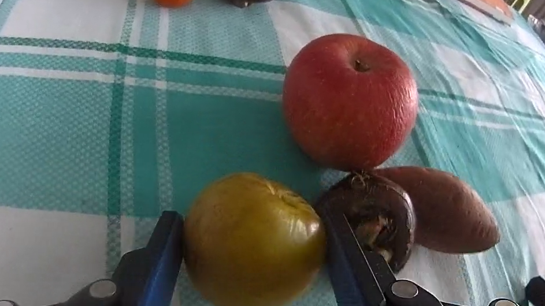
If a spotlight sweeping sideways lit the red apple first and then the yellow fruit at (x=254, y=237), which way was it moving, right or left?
left

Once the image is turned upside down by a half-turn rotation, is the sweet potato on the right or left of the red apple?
left

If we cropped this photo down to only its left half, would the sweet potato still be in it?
no

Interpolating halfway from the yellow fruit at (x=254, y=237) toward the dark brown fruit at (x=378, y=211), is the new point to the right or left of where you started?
right

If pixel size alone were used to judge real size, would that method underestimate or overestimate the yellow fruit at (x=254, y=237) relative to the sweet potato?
overestimate

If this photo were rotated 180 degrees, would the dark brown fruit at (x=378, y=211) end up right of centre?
no

